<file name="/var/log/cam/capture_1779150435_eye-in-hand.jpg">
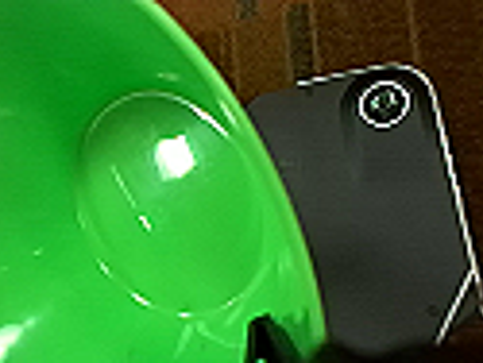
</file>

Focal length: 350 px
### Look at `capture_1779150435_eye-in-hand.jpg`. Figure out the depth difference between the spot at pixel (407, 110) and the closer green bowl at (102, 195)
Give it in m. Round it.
about 0.23 meters

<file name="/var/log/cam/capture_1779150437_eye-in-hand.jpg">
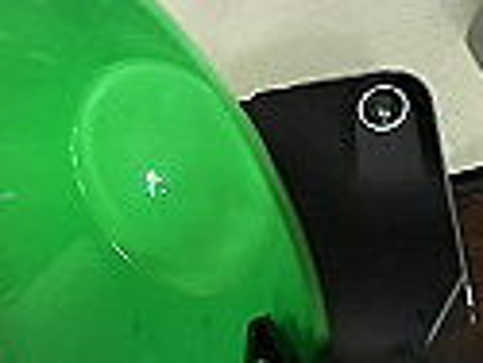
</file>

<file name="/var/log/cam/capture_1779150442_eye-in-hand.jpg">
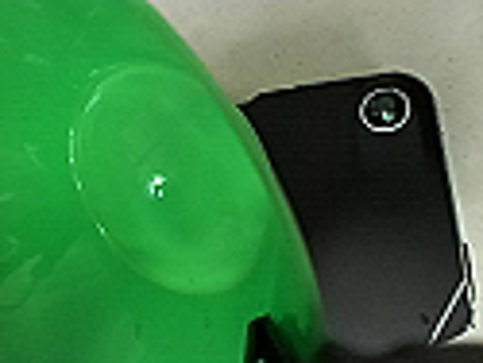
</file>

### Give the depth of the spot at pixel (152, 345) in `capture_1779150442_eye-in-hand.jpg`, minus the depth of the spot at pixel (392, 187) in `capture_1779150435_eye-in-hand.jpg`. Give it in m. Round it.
-0.23 meters

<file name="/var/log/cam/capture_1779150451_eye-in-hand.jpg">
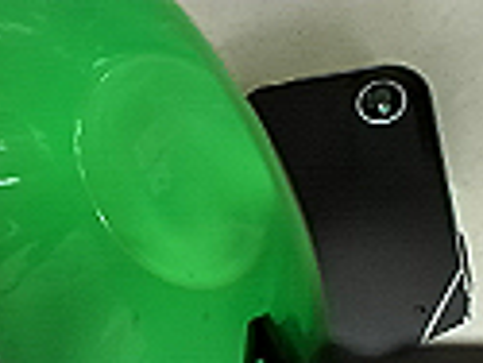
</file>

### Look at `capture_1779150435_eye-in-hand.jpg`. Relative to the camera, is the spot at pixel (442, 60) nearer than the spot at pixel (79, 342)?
no

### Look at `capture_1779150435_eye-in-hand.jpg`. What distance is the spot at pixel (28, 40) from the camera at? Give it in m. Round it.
about 0.14 meters

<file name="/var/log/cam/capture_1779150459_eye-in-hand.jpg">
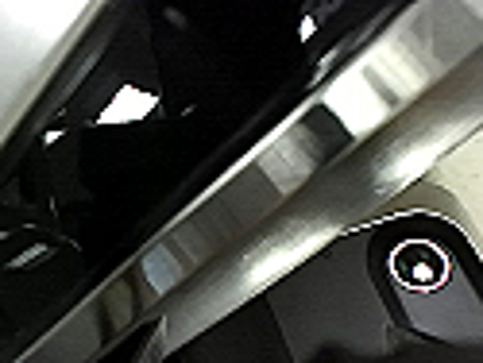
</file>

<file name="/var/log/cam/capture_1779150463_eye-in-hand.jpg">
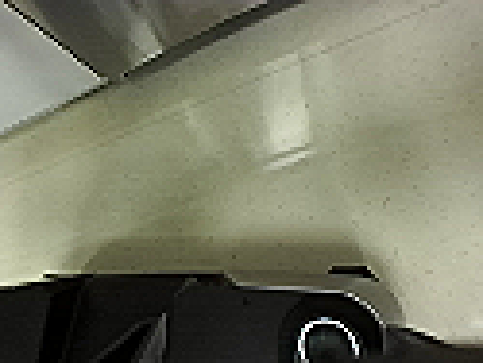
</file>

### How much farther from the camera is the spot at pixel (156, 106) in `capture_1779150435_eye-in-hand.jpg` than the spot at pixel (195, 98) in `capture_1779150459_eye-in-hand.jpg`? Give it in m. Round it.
0.03 meters

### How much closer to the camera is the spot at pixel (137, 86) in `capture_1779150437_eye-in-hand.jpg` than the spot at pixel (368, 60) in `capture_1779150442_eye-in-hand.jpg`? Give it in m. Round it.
0.53 meters

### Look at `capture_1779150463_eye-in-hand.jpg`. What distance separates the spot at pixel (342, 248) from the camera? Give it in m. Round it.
about 0.63 meters

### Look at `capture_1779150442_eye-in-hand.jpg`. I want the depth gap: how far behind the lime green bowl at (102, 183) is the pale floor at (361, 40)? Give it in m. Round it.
about 0.52 meters

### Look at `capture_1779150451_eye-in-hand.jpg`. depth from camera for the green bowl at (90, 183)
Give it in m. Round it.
about 0.19 meters

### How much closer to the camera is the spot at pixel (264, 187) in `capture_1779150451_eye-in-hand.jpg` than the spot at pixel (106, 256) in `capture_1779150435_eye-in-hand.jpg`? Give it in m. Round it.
0.03 meters

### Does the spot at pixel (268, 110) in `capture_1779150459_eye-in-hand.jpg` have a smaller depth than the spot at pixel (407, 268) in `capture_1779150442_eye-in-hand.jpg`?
yes

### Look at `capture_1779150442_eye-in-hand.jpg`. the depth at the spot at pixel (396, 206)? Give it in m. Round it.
about 0.42 meters

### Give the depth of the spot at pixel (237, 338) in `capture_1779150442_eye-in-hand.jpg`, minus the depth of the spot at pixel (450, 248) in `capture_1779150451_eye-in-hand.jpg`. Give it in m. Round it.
-0.25 meters

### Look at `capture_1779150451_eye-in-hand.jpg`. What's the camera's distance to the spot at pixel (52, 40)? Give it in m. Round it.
about 0.16 meters

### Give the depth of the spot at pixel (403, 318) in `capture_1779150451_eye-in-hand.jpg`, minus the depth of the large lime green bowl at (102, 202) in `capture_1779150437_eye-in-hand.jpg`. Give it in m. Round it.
0.24 meters

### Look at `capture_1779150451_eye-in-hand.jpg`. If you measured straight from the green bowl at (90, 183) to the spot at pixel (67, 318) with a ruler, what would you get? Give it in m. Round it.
about 0.07 meters

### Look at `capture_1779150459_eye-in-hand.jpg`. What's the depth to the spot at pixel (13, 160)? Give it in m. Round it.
about 0.15 meters

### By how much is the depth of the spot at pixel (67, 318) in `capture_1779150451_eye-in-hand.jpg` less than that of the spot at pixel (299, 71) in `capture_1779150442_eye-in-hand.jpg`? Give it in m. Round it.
0.57 meters

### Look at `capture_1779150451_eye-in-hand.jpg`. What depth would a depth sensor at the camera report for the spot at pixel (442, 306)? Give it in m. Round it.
about 0.42 meters

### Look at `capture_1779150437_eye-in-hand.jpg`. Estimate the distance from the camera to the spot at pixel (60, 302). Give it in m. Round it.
about 0.19 meters

